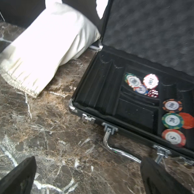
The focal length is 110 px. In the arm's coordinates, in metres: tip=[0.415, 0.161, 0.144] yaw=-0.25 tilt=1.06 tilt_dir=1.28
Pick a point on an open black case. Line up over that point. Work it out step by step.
Open black case: pixel (168, 33)
Going straight down, the gripper lands at: (81, 170)
Error right in the picture ~ 0.196 m
Error up in the picture ~ 0.263 m
Picture right, in the arm's axes = (cos(yaw), sin(yaw)) = (cos(-0.25), sin(-0.25)) = (0.969, -0.247)
Picture up, in the arm's axes = (-sin(yaw), cos(yaw)) = (0.247, 0.969)
Move = error right * picture right + error up * picture up = 0.196 * (0.969, -0.247) + 0.263 * (0.247, 0.969) = (0.255, 0.206) m
Goal = tip + move = (0.415, 0.161) + (0.255, 0.206) = (0.670, 0.367) m
Length of the move = sqrt(0.255**2 + 0.206**2) = 0.328 m
Lined up already (within 0.02 m)? 0.328 >= 0.02, so no
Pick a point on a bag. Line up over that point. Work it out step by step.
Bag: pixel (47, 50)
Going straight down, the gripper lands at: (81, 170)
Error right in the picture ~ -0.099 m
Error up in the picture ~ 0.239 m
Picture right, in the arm's axes = (cos(yaw), sin(yaw)) = (cos(-0.25), sin(-0.25)) = (0.969, -0.247)
Picture up, in the arm's axes = (-sin(yaw), cos(yaw)) = (0.247, 0.969)
Move = error right * picture right + error up * picture up = -0.099 * (0.969, -0.247) + 0.239 * (0.247, 0.969) = (-0.037, 0.256) m
Goal = tip + move = (0.415, 0.161) + (-0.037, 0.256) = (0.378, 0.417) m
Length of the move = sqrt((-0.037)**2 + 0.256**2) = 0.259 m
Lined up already (within 0.02 m)? 0.259 >= 0.02, so no
